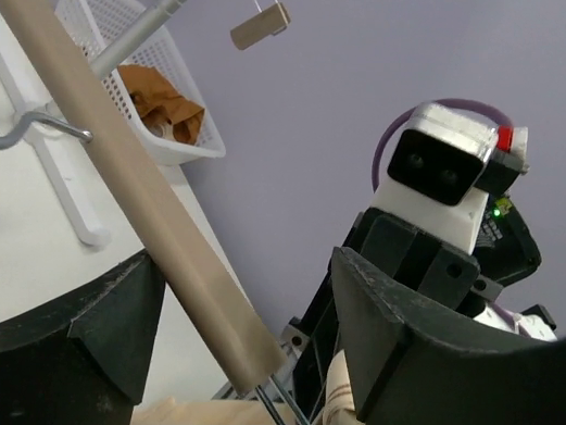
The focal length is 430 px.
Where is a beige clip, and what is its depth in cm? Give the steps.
Position in the image: (273, 20)
Edges: (234, 44), (287, 11)
Span in the image = √((287 − 234)² + (44 − 11)²) = 62 px
Physical span ≈ 5.7 cm
Distance = focal length × physical span ÷ span in the image = 430 × 5.7 ÷ 62 = 39.5 cm
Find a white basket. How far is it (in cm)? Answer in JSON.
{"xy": [105, 12], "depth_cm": 79.1}
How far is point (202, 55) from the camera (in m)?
0.89
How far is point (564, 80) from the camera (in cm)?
66.9
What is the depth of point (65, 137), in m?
0.62
